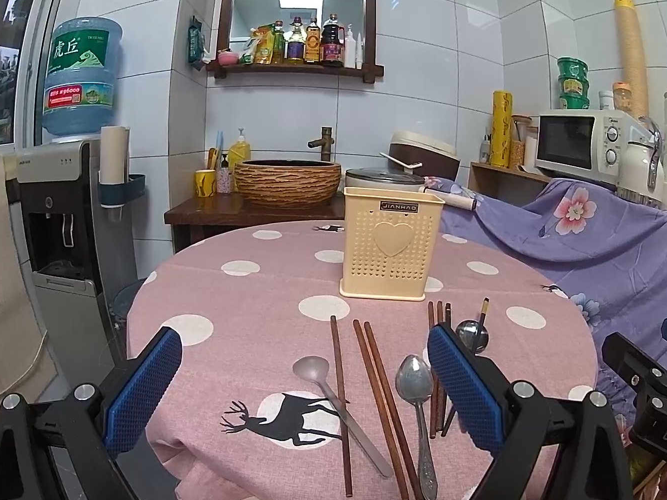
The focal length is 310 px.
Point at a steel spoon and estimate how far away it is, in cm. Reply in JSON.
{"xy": [412, 379], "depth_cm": 25.6}
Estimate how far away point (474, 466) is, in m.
0.166
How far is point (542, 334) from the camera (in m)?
0.326
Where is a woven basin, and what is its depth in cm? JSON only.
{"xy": [271, 183], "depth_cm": 94.1}
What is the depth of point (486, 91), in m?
1.235
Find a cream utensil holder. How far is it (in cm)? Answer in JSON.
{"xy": [390, 228], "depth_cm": 41.0}
